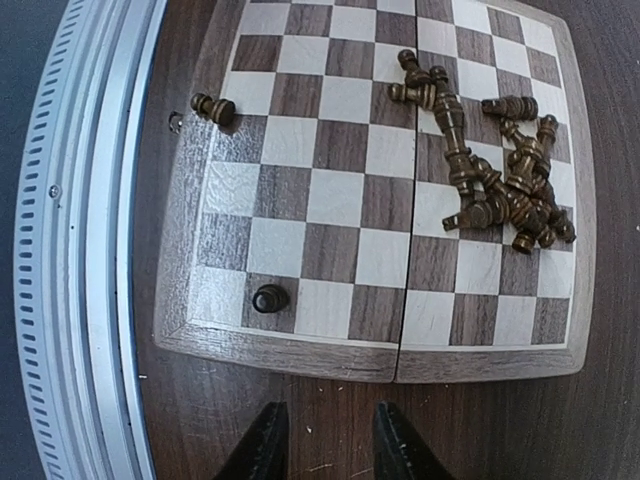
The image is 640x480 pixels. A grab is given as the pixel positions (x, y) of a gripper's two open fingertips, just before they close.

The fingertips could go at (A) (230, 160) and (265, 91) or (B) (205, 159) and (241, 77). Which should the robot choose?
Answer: B

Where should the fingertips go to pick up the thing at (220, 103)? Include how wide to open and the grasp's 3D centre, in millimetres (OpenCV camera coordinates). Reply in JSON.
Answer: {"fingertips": [[197, 138], [226, 87]], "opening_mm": 37, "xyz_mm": [-67, -74, 186]}

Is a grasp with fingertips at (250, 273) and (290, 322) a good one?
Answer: Yes

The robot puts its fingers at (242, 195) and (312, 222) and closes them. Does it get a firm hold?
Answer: No

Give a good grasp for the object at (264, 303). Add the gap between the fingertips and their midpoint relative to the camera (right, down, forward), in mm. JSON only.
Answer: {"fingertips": [[251, 269], [288, 327]], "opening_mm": 37, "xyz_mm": [-30, 33, 178]}

